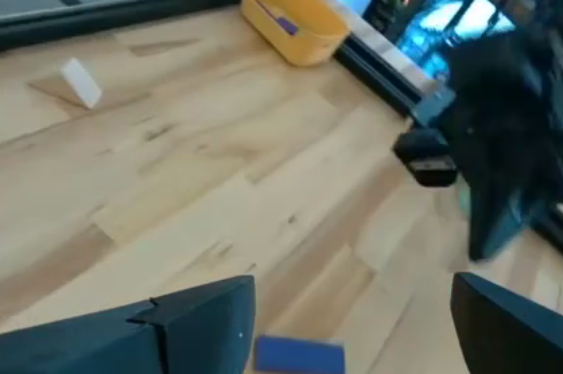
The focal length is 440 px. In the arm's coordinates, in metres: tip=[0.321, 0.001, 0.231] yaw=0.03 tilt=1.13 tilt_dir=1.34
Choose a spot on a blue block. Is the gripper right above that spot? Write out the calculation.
Blue block: at (298, 357)
Going straight down, the gripper lands: below the image
Gap right in the image ≈ 0.095 m
Gap up in the image ≈ 0.087 m
Image right, in the arm's axes = (cos(yaw), sin(yaw)) = (cos(0.03), sin(0.03)) = (1.000, 0.030)
Image up, in the arm's axes = (-sin(yaw), cos(yaw)) = (-0.030, 1.000)
Move = gap right × image right + gap up × image up = 0.095 × (1.000, 0.030) + 0.087 × (-0.030, 1.000) = (0.092, 0.090) m
Target = tip + move = (0.321, 0.001) + (0.092, 0.090) = (0.413, 0.091) m
Length of the move = √(0.092² + 0.090²) = 0.129 m
Lined up (within 0.02 m)? 0.129 ≥ 0.02, so no
